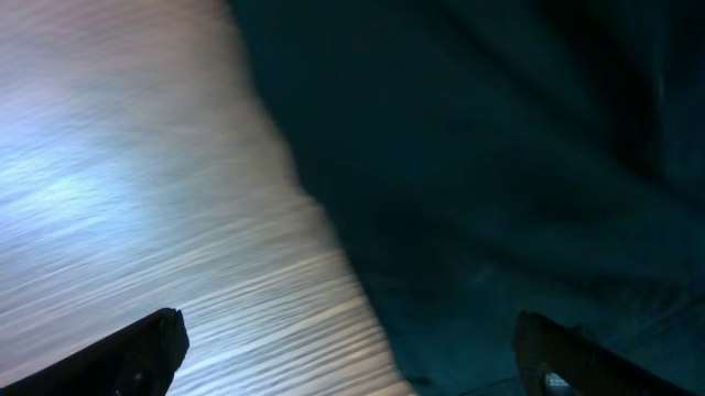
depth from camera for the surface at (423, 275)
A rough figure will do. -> About 6 in
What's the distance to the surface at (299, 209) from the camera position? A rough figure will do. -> About 6 in
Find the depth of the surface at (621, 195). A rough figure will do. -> About 6 in
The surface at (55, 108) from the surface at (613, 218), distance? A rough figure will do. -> About 9 in
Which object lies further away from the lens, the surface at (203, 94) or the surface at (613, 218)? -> The surface at (613, 218)
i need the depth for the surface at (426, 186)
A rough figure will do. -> About 6 in
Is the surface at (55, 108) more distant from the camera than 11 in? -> No
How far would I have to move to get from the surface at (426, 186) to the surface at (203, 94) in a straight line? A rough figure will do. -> About 4 in
